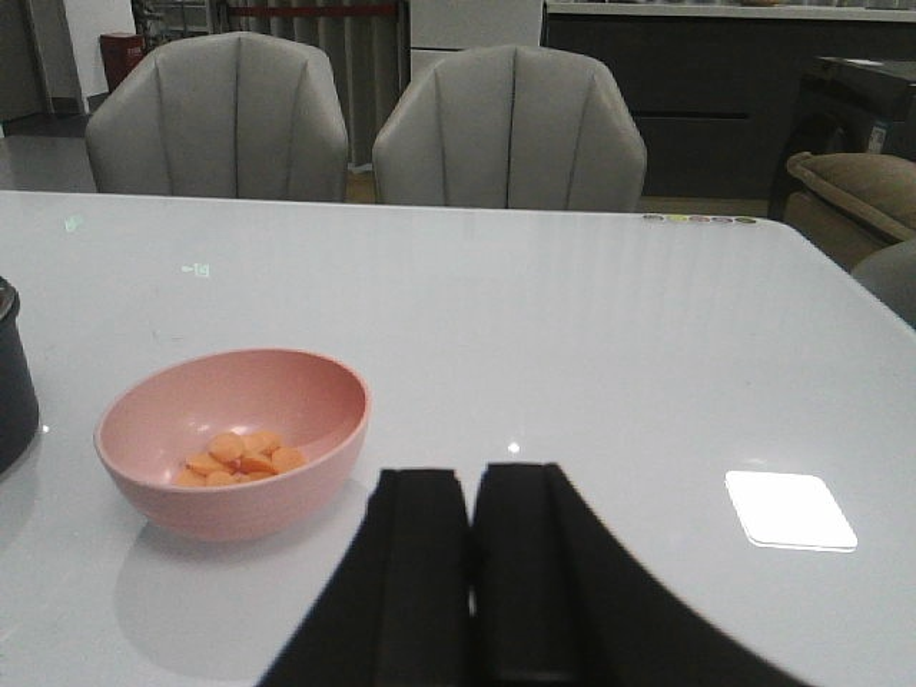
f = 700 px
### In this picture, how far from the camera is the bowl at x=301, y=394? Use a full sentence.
Seen from the camera, the bowl at x=301, y=394 lies at a depth of 421 mm.

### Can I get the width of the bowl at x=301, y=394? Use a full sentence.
The bowl at x=301, y=394 has a width of 122 mm.

